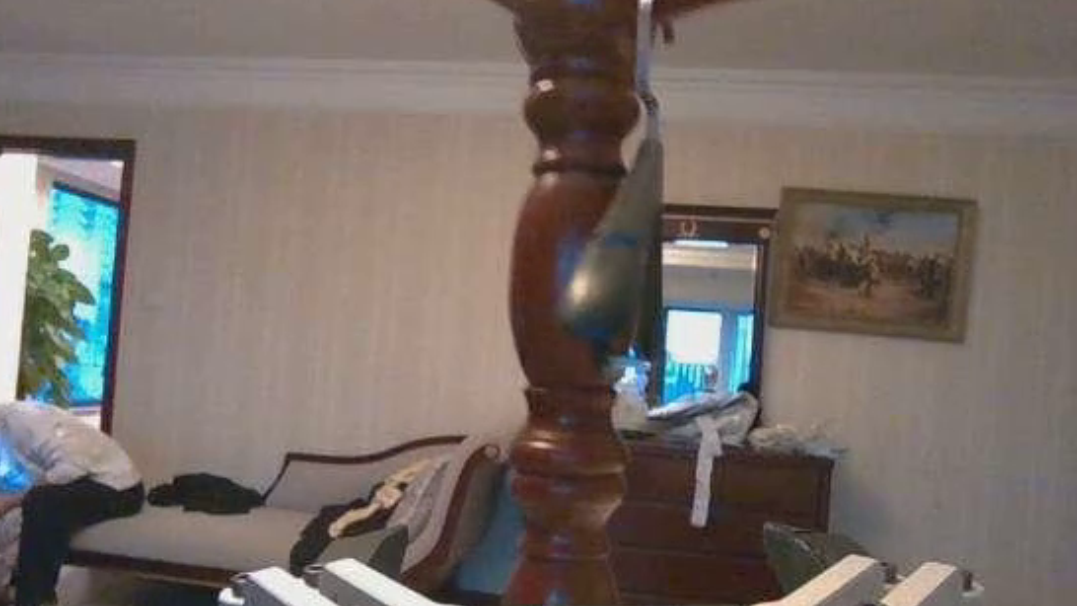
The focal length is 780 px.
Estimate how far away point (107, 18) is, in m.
3.345
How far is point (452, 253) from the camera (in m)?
3.641
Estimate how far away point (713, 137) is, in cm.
349.2
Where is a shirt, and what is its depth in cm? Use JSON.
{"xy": [36, 441], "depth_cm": 300.2}
